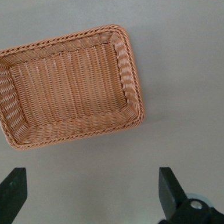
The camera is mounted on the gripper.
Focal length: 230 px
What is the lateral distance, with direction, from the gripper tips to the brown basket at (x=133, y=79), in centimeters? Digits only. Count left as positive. -6.9
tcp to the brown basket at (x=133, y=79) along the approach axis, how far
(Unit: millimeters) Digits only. 362
